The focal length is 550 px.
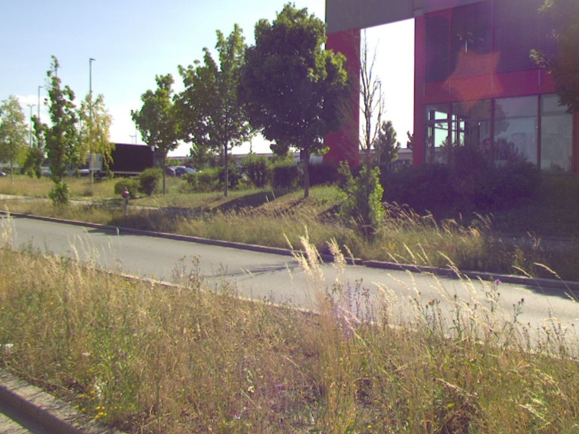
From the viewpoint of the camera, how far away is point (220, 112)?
2628 centimetres

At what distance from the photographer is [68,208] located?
22.3m

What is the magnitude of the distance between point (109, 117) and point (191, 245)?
2622 cm

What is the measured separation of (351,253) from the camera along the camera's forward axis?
11.4 m

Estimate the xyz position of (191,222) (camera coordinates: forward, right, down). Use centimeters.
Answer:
(1573, -266, 13)

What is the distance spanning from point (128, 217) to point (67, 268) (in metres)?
9.52

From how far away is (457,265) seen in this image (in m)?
9.62

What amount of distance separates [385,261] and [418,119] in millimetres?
18061

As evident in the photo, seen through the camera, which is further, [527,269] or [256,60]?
[256,60]

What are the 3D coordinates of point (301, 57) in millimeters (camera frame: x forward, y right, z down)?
(23336, 507, -6627)

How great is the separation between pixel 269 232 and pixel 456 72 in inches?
643

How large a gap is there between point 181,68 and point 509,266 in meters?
20.5

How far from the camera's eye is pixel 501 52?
23.8 metres

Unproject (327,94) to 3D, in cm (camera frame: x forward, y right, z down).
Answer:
(2185, 153, -476)

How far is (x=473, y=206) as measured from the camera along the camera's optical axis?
58.0 ft

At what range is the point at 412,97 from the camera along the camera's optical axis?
90.6 feet

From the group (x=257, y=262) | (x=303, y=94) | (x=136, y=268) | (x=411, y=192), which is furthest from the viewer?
(x=303, y=94)

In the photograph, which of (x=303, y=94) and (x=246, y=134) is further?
(x=246, y=134)

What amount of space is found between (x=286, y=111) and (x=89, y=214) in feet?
26.4

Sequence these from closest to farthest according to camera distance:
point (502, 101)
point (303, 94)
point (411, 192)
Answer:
point (411, 192), point (303, 94), point (502, 101)

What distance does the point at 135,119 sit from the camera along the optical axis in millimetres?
29650

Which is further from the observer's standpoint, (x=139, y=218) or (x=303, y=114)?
(x=303, y=114)

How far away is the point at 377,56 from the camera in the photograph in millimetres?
12430
